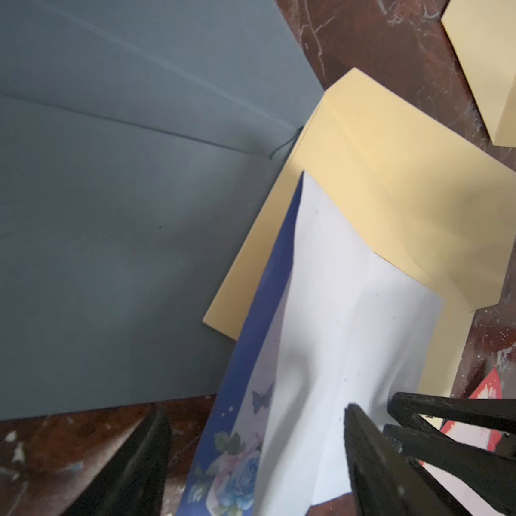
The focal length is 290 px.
[request] My camera shows the yellow envelope @ (424, 194); should I move up or down in this frame to point straight at it?
[reply] Move up in the image.
[request] Must the end effector translate rightward to align with the yellow envelope @ (424, 194)?
[reply] yes
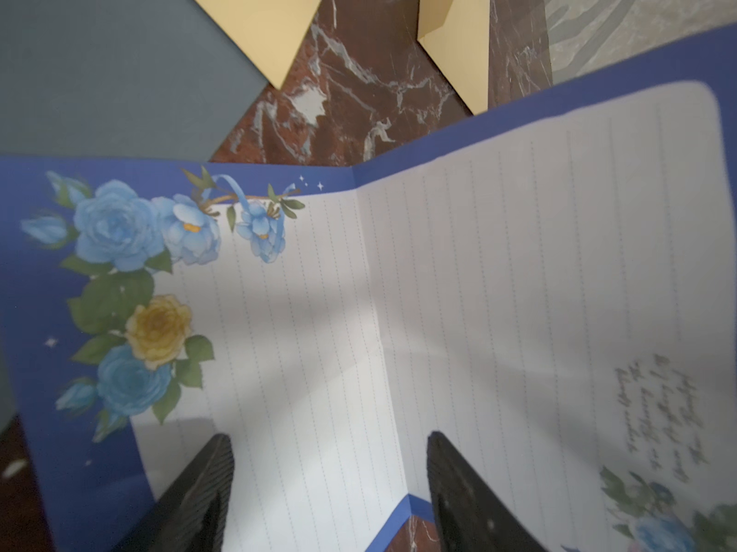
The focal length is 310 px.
[request] My camera shows the bigger yellow envelope @ (265, 25); should I move up or down in this frame to point straight at it?
[reply] Move up in the image.
[request] Must the end effector translate rightward to align with the bigger yellow envelope @ (265, 25)?
[reply] no
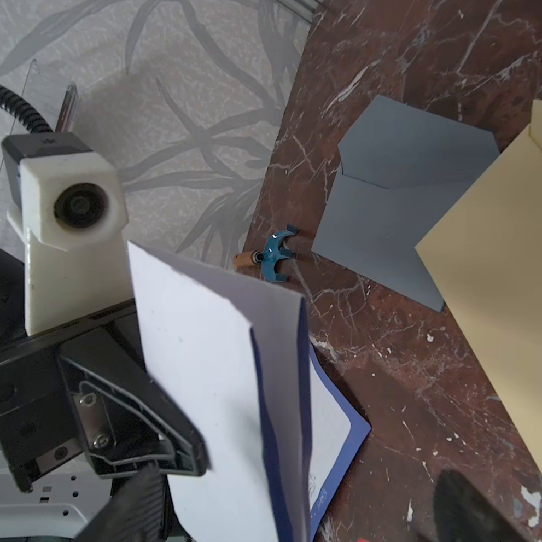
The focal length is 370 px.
[request] My camera shows the grey envelope @ (417, 157); should I move up or down in this frame to point straight at it?
[reply] Move up in the image.
[request] Must the end effector translate rightward to align with the grey envelope @ (417, 157)?
[reply] yes
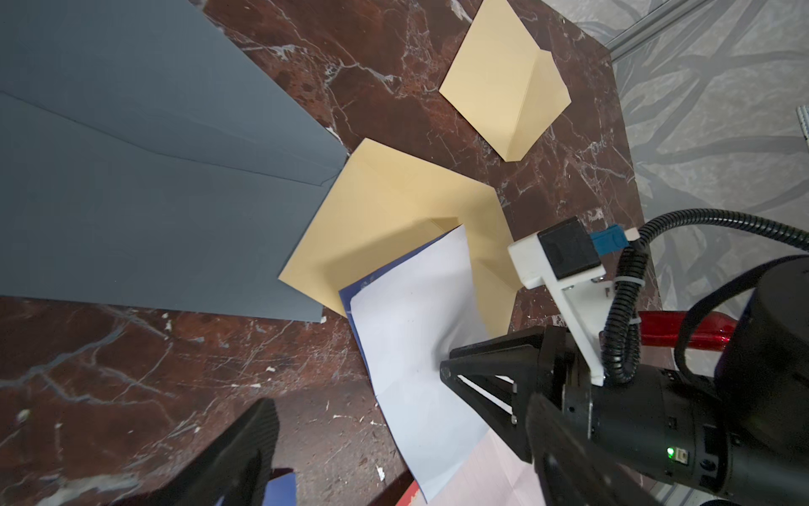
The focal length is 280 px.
[request] My camera shows the yellow envelope @ (504, 87); should I move up or down in this frame to point straight at it?
[reply] Move up in the image.
[request] Must the end effector translate rightward to align with the yellow envelope @ (504, 87)?
[reply] yes
